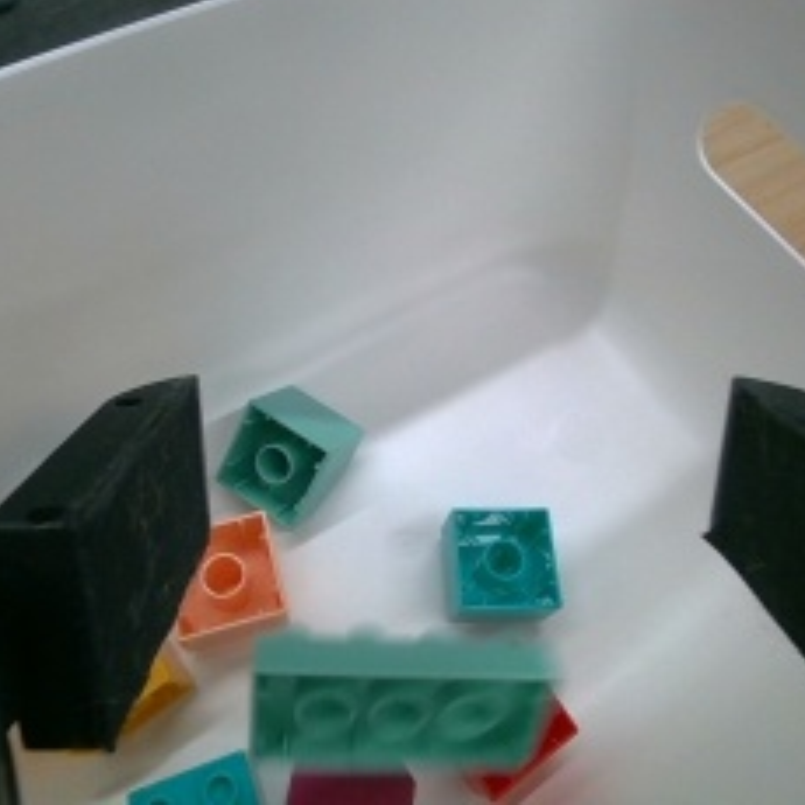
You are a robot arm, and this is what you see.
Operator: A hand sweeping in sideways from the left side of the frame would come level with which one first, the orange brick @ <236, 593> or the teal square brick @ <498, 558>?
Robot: the orange brick
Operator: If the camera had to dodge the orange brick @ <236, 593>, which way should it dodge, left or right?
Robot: right
